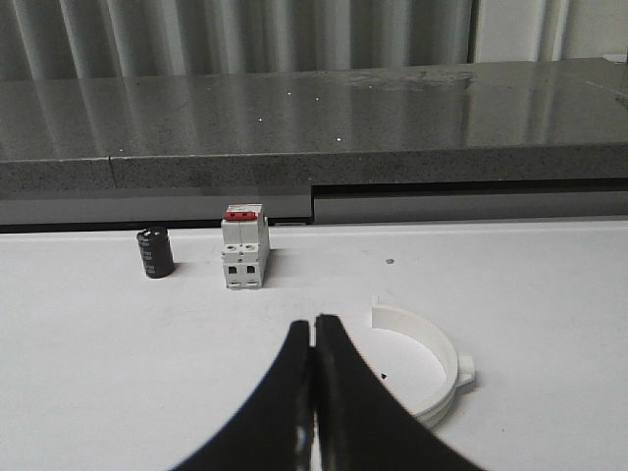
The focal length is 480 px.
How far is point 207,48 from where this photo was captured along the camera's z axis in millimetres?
1095

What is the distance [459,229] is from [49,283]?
1.486 feet

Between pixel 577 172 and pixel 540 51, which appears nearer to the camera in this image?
pixel 577 172

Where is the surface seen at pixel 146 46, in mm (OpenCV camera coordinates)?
(-369, -399, 1094)

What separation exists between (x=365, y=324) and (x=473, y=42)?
85.7 centimetres

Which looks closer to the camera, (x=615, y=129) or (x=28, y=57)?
(x=615, y=129)

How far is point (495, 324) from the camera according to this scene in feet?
1.348

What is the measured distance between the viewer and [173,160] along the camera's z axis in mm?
548

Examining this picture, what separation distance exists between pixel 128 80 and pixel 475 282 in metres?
0.868

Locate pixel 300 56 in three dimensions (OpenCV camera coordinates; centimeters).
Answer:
(-2.2, -37.2, 107.7)

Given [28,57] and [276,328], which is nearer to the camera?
[276,328]

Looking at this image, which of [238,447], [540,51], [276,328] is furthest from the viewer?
[540,51]

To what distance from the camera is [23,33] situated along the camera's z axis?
106.0 centimetres

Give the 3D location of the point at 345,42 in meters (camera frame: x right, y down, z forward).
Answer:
(0.075, -0.390, 1.042)

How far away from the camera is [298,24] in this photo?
1.046 m

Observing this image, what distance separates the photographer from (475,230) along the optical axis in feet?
1.840

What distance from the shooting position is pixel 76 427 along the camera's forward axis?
33.5 centimetres

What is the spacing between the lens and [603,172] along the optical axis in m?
0.530

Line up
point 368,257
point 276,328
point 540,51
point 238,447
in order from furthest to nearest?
point 540,51 → point 368,257 → point 276,328 → point 238,447

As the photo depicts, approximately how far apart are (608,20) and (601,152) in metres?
0.695

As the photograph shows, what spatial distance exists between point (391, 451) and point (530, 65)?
1093mm

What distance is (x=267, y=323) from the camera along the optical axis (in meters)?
0.427

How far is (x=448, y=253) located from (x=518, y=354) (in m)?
0.158
